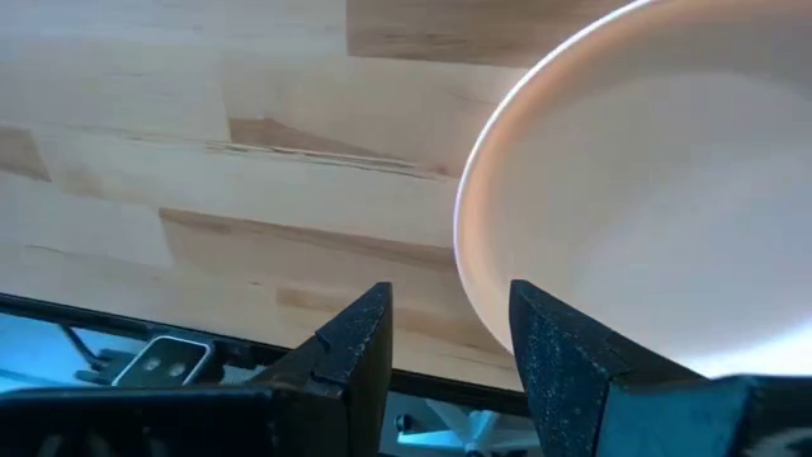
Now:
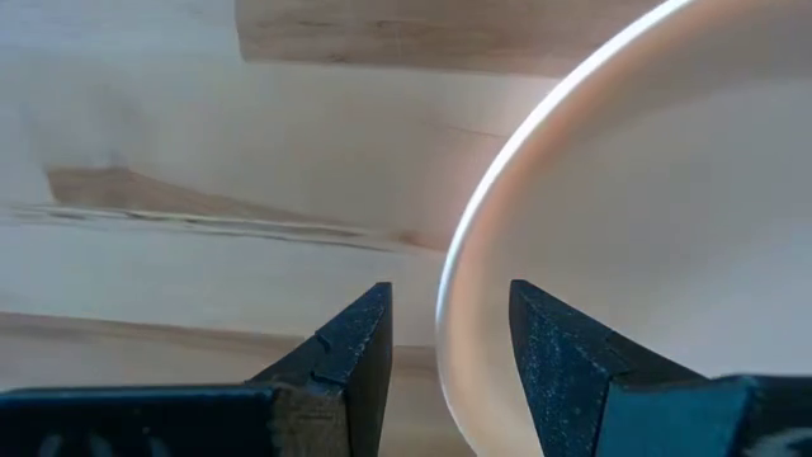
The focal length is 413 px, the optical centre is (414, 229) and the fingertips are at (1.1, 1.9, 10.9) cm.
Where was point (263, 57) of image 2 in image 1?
[361, 55]
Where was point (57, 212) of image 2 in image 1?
[231, 146]
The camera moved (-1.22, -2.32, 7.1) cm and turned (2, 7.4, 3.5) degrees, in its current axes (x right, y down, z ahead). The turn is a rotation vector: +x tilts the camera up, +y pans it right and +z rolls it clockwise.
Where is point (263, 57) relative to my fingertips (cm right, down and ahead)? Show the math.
Match in image 1: (361, 55)
Lens distortion: small
Without the rotation = (361, 55) rotated by (-2, -7.4, -3.5) degrees = (296, 73)
Parallax in x = 296 - 263 = 33 px
Pixels from centre = 296 - 414 = -118 px
Depth = (focal length * move right - pixels from centre * move ahead) / parallax = (413 * (-1.22) - (-118) * 7.1) / 33 = (-503.86 - (-837.8)) / 33 = 333.94 / 33 = 10.1 cm
Right of the camera = (x - centre x) * depth / focal length = (263 - 414) * 10.1 / 413 = -3.7 cm
Down from the camera = (y - centre y) * depth / focal length = (57 - 229) * 10.1 / 413 = -4.2 cm
From the fingertips = (right, down, depth) - fingertips = (-3.7, -4.2, 10.1) - (1.1, 1.9, 10.9) = (-4.8, -6.1, -0.8) cm
Between the fingers? no
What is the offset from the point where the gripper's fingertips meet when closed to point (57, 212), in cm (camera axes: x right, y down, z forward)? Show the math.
Match in image 1: (231, 146)
Lens distortion: small
Without the rotation = (231, 146) rotated by (-2, -7.4, -3.5) degrees = (160, 169)
Parallax in x = 160 - 57 = 103 px
Pixels from centre = 160 - 414 = -254 px
Depth = (focal length * move right - pixels from centre * move ahead) / parallax = (413 * (-1.22) - (-254) * 7.1) / 103 = (-503.86 - (-1803.4)) / 103 = 1299.54 / 103 = 12.6 cm
Right of the camera: about -11.1 cm
Down from the camera: about -0.5 cm
From the fingertips = (right, down, depth) - fingertips = (-11.1, -0.5, 12.6) - (1.1, 1.9, 10.9) = (-12.2, -2.4, 1.7) cm
Between the fingers? no
